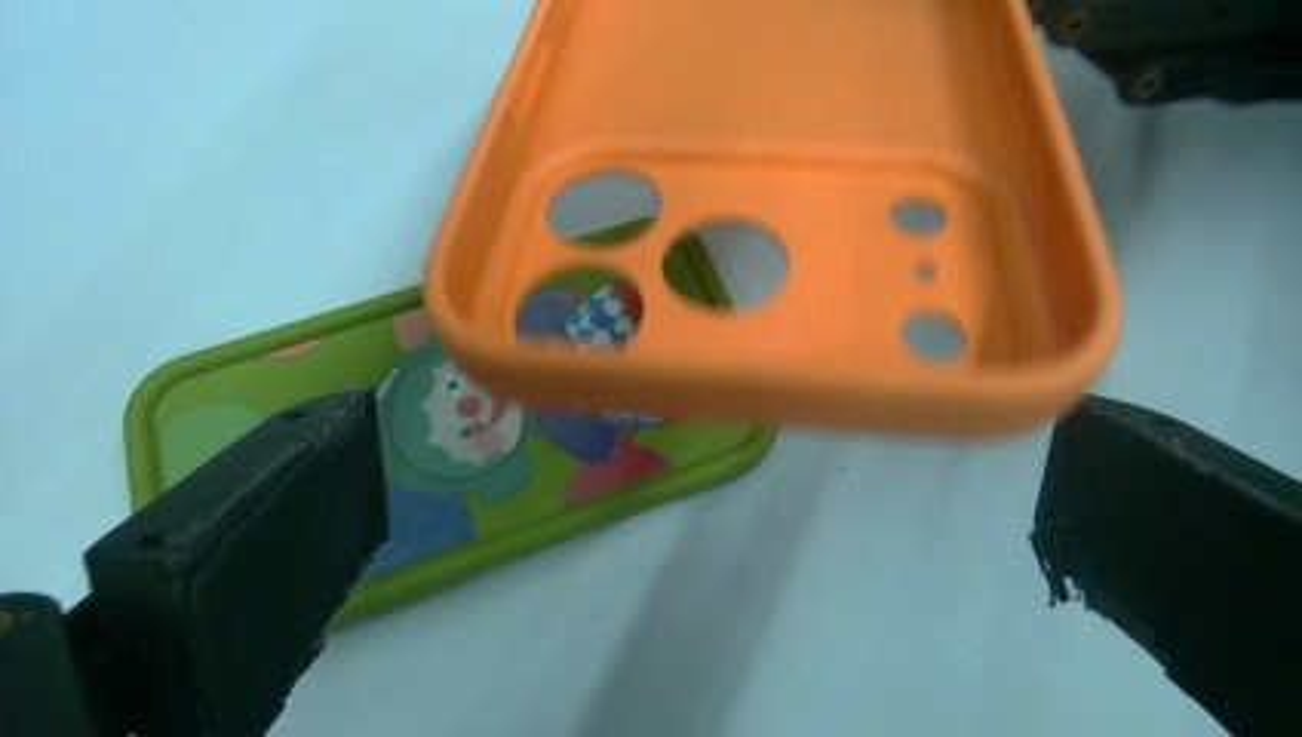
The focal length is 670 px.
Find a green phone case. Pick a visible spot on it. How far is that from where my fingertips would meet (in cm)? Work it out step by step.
Where the fingertips would meet: pixel (707, 413), depth ≈ 11.4 cm
Green phone case: pixel (514, 477), depth ≈ 15.9 cm
Ahead = object depth - fingertip depth = 15.9 - 11.4 = 4.5 cm
Right of the fingertips ≈ -4.2 cm
Down from the fingertips ≈ 1.8 cm
Distance = √(ahead² + right² + down²) = √(4.5² + (-4.2)² + 1.8²) = 6.4 cm
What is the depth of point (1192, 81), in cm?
13.9
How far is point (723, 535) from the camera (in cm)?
16.8
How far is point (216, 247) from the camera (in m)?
0.191
